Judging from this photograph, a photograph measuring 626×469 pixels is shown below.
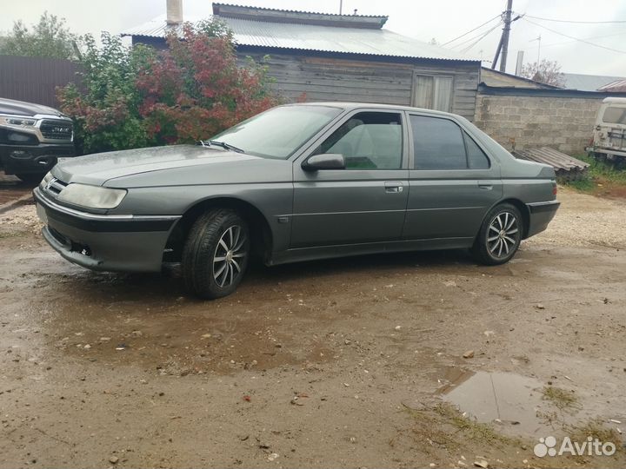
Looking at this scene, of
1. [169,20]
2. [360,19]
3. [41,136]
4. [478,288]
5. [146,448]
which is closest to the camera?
[146,448]

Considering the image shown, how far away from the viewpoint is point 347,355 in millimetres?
3689

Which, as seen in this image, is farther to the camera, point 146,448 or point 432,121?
point 432,121

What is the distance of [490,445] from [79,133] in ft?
32.4

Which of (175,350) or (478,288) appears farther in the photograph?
(478,288)

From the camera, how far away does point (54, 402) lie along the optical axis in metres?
2.89

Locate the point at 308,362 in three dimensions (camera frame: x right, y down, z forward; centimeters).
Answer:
(-3, 80, 356)

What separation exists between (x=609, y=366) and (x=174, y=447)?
2.83 m

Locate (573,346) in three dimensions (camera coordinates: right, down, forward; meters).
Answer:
(1.86, 0.80, 4.09)

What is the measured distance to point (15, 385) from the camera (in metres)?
3.03

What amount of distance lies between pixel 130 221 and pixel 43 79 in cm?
1092

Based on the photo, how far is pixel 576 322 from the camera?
4547 mm

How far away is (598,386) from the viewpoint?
11.5ft

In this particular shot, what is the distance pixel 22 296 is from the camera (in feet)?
14.2

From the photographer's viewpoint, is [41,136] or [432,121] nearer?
[432,121]

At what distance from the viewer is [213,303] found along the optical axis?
173 inches

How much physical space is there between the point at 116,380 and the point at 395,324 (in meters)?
2.05

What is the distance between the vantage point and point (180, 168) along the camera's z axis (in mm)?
4242

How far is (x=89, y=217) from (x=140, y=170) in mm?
502

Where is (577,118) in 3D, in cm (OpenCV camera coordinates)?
(822, -360, 1781)

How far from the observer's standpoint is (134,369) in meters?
3.30

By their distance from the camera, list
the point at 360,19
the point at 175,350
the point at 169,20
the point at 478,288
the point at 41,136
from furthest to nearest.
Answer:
the point at 360,19, the point at 169,20, the point at 41,136, the point at 478,288, the point at 175,350

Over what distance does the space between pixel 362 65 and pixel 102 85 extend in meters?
8.20
